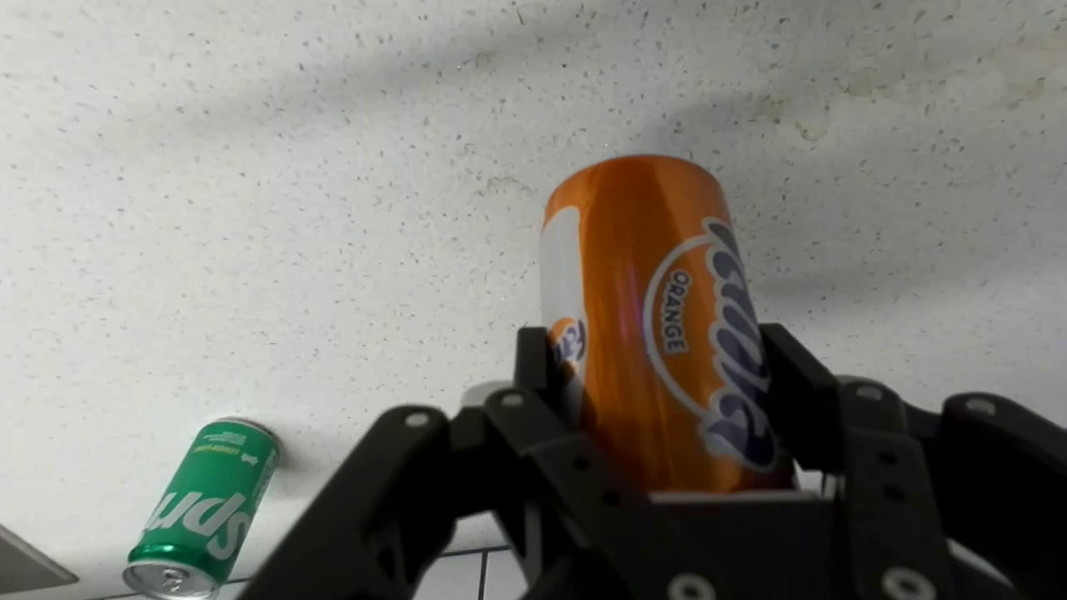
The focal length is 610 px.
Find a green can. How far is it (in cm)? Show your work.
Pixel: (183, 557)
Edges: (166, 490), (246, 535)
Size in pixels = sqrt((246 - 166)**2 + (535 - 490)**2) = 92 px
Real size ~ 5.4 cm
Distance = focal length * real size / size in pixels = 610 * 5.4 / 92 = 35.8 cm
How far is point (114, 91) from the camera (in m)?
0.27
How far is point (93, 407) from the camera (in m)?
0.41
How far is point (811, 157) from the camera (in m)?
0.28
